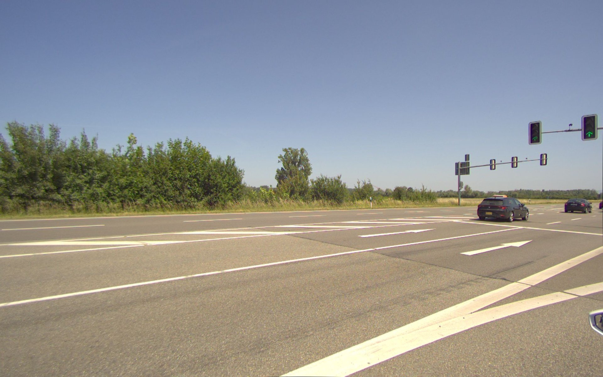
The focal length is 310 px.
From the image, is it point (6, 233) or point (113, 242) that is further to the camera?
point (6, 233)

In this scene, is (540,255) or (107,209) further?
(107,209)

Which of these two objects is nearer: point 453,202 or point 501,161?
point 501,161

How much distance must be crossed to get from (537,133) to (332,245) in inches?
707

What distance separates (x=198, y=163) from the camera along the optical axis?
77.3 feet

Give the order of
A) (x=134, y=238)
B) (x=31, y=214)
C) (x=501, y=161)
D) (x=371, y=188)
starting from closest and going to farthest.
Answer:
(x=134, y=238)
(x=31, y=214)
(x=371, y=188)
(x=501, y=161)

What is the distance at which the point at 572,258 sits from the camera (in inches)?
292

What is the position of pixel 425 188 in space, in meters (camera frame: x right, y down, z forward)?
(17.10, -0.23, 43.40)

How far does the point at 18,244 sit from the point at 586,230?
20.3 metres

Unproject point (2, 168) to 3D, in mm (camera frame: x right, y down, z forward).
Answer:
(-15660, -1111, 16072)

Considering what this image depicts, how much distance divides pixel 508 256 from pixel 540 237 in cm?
480

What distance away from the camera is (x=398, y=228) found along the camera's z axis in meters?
12.5

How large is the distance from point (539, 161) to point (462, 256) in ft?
129

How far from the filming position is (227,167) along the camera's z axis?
2382cm

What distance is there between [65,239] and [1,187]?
441 inches

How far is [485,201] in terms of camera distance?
17863 millimetres

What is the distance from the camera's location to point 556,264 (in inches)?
261

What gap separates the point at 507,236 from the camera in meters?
11.0

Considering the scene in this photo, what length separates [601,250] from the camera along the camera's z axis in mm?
8453

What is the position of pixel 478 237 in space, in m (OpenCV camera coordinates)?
(5.98, 1.53, 10.57)

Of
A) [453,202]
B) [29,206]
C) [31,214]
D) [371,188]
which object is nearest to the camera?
[31,214]

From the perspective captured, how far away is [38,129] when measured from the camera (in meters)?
17.3

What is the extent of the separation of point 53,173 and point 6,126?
3.06 meters
